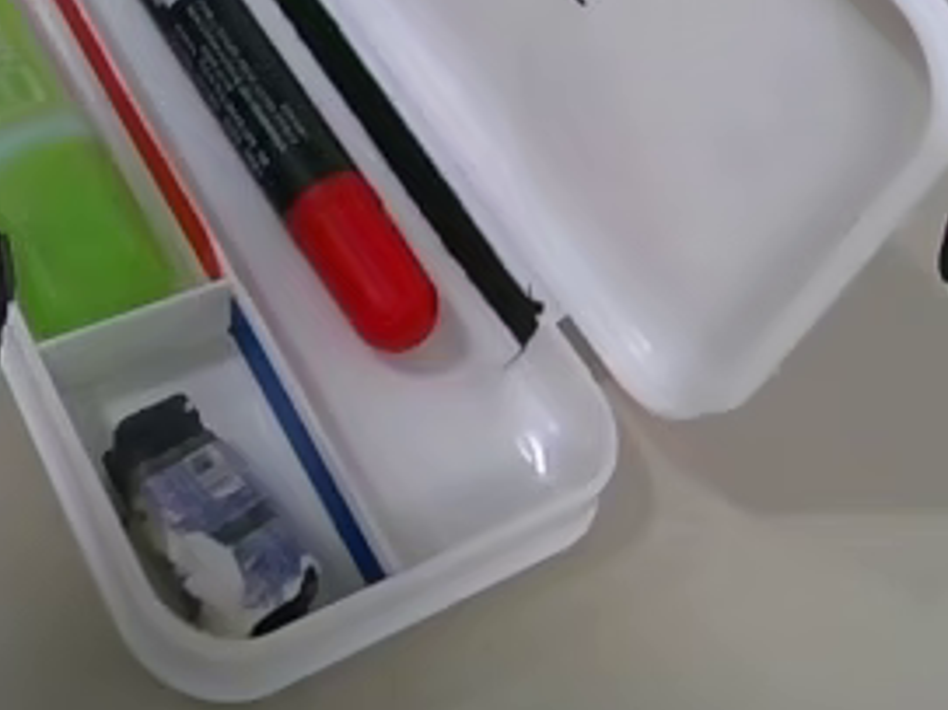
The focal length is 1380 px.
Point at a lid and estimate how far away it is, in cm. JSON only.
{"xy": [683, 85], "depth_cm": 22.4}
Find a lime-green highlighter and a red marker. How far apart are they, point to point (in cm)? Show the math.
Lime-green highlighter: pixel (47, 183), depth ~ 24.9 cm
Red marker: pixel (327, 201), depth ~ 25.3 cm
Offset across the image ~ 5.1 cm
Depth offset = 25.3 - 24.9 = 0.4 cm
Distance = sqrt(offset across the image**2 + depth offset**2) = sqrt(5.1**2 + 0.4**2) = 5.1 cm
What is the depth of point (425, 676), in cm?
21.1
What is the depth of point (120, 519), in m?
0.213
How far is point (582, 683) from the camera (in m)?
0.214
